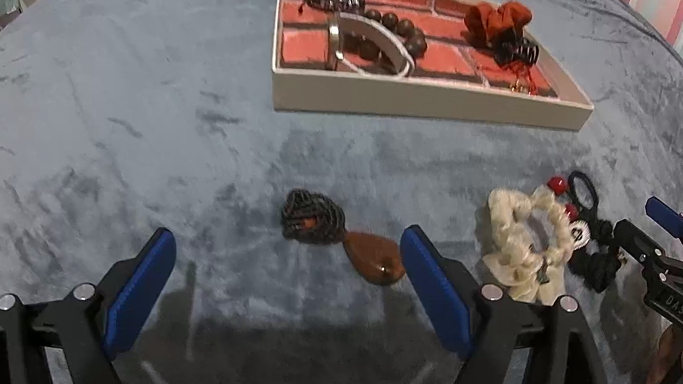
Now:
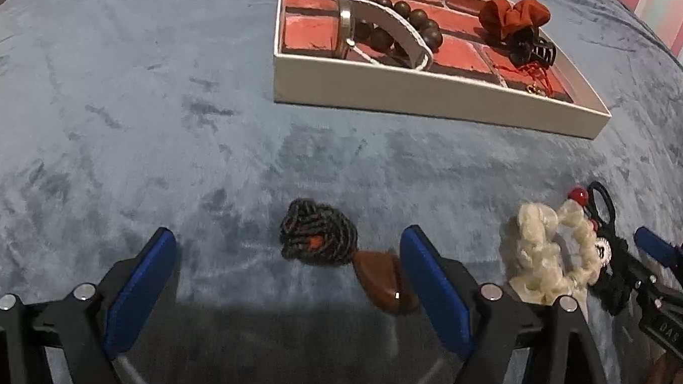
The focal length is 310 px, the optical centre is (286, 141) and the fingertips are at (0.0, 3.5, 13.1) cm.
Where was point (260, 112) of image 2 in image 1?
[262, 119]
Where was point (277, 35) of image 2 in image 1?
[275, 51]
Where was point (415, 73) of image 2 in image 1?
[397, 81]
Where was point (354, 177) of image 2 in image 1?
[343, 171]
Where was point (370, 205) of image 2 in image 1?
[357, 194]
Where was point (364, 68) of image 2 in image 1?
[351, 79]
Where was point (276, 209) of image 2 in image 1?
[277, 199]
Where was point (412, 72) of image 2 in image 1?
[395, 80]
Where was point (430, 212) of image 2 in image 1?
[410, 199]
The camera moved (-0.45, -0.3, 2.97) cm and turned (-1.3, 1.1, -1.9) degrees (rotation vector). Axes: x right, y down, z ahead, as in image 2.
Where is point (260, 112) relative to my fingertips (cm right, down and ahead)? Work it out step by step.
Same point in image 1: (262, 119)
Lens distortion: small
Without the rotation = (262, 119) rotated by (1.3, -1.1, 1.9) degrees = (257, 111)
Disparity in x = 257 - 260 = -3 px, too small to triangulate
Depth ≈ 18.2 cm
Right of the camera = (x - centre x) · depth / focal length = (260 - 286) · 18.2 / 310 = -1.5 cm
Down from the camera = (y - centre y) · depth / focal length = (112 - 141) · 18.2 / 310 = -1.7 cm
Offset = (right, down, depth) - fingertips = (-1.5, -1.7, 18.2) - (0.0, 3.5, 13.1) = (-1.5, -5.2, 5.1) cm
Is that point where the fingertips would close? no
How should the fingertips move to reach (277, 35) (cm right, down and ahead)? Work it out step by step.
Same point in image 1: (275, 51)
Lens distortion: too large to triangulate
Depth ≈ 17.7 cm
Right of the camera ≈ -0.5 cm
Down from the camera ≈ -6.3 cm
Offset = (right, down, depth) - fingertips = (-0.5, -6.3, 17.7) - (0.0, 3.5, 13.1) = (-0.5, -9.8, 4.6) cm
Is that point where the fingertips would close? no
